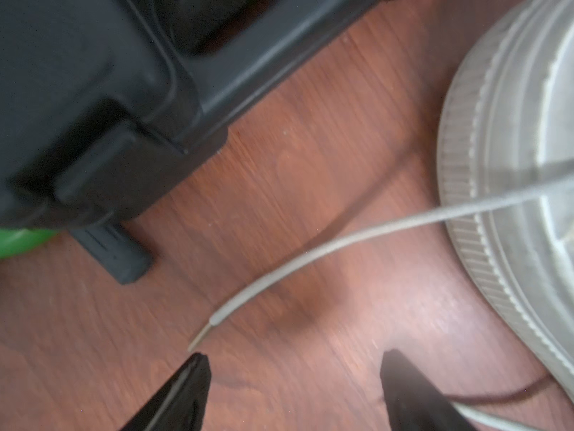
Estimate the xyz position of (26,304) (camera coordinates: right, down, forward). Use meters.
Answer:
(-0.151, 0.048, 0.145)

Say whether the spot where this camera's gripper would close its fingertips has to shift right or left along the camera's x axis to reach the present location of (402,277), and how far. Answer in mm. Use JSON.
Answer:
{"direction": "right", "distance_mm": 57}

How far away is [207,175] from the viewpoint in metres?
0.13

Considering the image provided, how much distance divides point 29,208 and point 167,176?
1.54 inches

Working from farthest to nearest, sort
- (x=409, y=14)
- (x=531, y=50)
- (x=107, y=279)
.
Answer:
(x=107, y=279)
(x=409, y=14)
(x=531, y=50)

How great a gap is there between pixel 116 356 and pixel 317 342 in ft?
0.38

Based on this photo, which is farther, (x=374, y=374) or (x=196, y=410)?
(x=374, y=374)

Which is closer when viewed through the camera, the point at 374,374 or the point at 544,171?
the point at 544,171

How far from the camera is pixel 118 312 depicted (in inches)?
5.53

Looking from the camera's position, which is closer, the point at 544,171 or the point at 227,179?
the point at 544,171

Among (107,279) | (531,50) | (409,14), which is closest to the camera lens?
(531,50)

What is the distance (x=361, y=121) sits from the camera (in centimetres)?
12.3

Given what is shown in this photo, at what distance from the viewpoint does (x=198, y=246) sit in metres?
0.13

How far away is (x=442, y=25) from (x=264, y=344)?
0.18 meters

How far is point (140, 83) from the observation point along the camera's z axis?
0.214ft

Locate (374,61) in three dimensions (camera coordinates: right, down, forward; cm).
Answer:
(4.4, -7.2, 12.1)

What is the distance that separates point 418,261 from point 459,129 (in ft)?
0.20

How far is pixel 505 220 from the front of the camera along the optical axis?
0.09 m

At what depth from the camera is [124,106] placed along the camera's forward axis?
67 millimetres

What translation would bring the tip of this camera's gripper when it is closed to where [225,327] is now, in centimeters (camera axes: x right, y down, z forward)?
(-3.9, 0.6, 4.2)

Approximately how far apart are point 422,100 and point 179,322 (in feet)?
0.56

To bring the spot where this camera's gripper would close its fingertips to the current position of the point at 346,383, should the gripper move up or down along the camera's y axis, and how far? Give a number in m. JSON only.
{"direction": "down", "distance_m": 0.035}

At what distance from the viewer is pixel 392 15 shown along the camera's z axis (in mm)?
119

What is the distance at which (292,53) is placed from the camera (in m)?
0.09

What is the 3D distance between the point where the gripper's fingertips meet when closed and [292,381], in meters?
0.05

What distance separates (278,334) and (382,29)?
0.16 meters

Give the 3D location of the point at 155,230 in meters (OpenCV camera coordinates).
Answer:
(-0.071, 0.008, 0.135)
